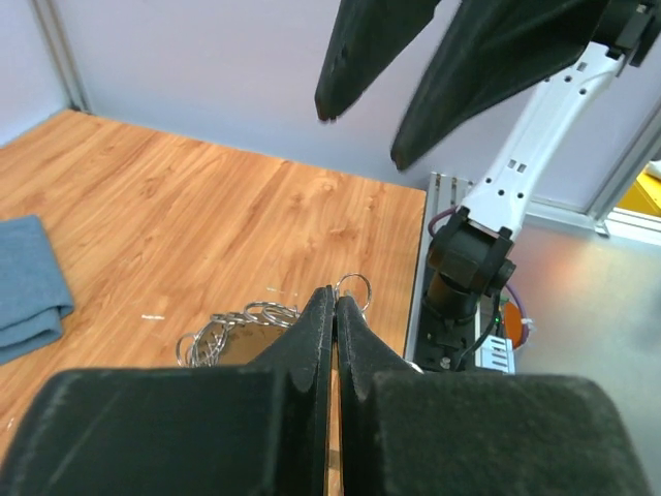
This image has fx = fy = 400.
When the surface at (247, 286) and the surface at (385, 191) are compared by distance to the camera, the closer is the surface at (247, 286).
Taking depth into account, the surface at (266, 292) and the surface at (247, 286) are 0.027 metres apart.
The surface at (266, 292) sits 0.515 metres from the camera.
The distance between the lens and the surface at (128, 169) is 0.660 metres.
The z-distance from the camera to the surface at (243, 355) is 0.428 metres.
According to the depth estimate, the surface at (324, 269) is 0.555 metres from the camera.
